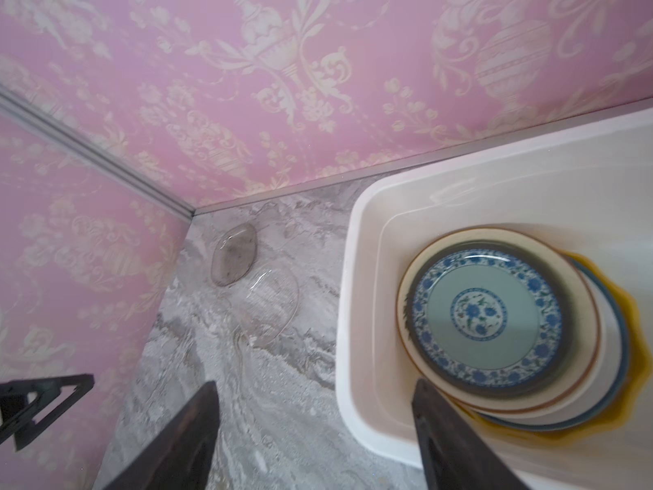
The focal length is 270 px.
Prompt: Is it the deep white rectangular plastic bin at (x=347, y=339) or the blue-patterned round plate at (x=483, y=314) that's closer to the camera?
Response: the deep white rectangular plastic bin

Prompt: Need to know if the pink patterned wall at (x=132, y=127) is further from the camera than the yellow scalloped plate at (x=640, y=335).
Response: yep

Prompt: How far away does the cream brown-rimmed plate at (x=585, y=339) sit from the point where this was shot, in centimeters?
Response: approx. 25.2 centimeters

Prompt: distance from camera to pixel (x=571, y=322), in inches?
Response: approx. 10.3 inches

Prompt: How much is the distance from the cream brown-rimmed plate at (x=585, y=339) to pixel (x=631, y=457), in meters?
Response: approx. 0.114 meters

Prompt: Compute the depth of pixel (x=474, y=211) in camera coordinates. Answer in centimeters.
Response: approx. 30.9 centimeters

